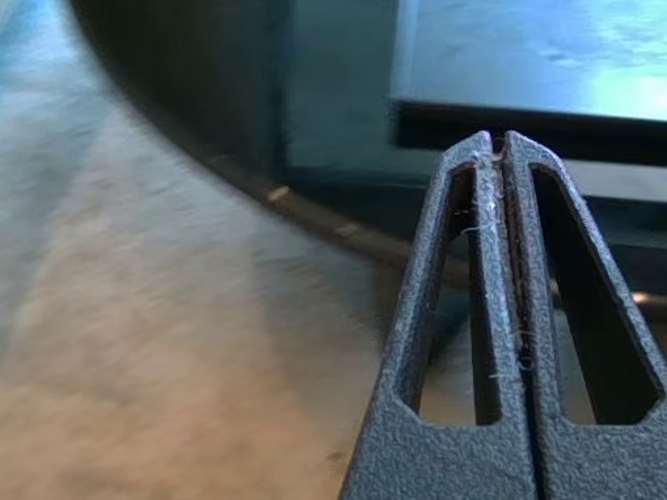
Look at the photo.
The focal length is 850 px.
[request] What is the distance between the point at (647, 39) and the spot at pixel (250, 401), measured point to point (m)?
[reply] approximately 0.551 metres
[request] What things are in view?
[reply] Black gripper fingers, a dark curved edge, a shiny bluish panel, a blurry tan and grey surface
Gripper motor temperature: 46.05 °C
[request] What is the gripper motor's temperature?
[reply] The gripper motor's temperature is 46.05 °C.
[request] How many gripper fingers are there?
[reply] There are two gripper fingers.
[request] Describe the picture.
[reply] A closed black gripper with slotted fingers is seen in front of a dark curved edge, a shiny bluish panel and a blurry tan and grey surface.
